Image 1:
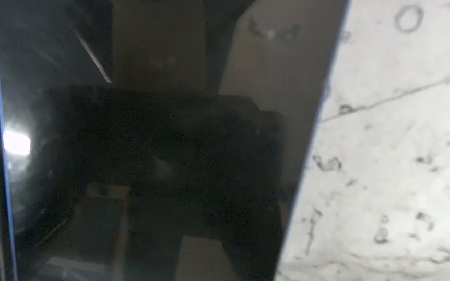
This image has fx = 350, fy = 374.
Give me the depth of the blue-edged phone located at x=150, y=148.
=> The depth is 8.0 cm.
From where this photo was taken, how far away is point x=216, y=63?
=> Estimated at 7.5 cm.
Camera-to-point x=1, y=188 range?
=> Point x=1, y=188 sits about 7.8 cm away.
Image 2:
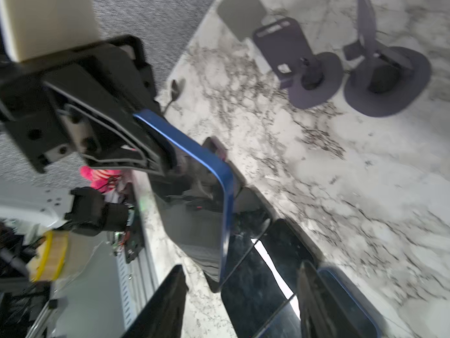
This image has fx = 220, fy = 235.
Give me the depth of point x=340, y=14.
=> Depth: 30.3 cm.
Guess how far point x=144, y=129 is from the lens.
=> 12.1 cm.
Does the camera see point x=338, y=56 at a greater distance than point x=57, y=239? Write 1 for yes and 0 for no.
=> 0
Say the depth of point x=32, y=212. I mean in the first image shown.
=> 8.1 cm from the camera.
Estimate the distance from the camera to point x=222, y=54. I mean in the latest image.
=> Roughly 48.6 cm from the viewpoint.
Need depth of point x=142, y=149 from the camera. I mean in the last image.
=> I'd say 12.3 cm.
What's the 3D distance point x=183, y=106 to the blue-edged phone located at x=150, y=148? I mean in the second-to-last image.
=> It's about 1.2 cm.
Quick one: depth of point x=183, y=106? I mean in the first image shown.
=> The camera is 7.8 cm from point x=183, y=106.
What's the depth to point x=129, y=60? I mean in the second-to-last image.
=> The camera is 7.2 cm from point x=129, y=60.
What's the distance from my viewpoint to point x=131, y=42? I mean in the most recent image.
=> Roughly 16.7 cm from the viewpoint.
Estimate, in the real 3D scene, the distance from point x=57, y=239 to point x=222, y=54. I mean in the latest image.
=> Best guess: 84.1 cm.
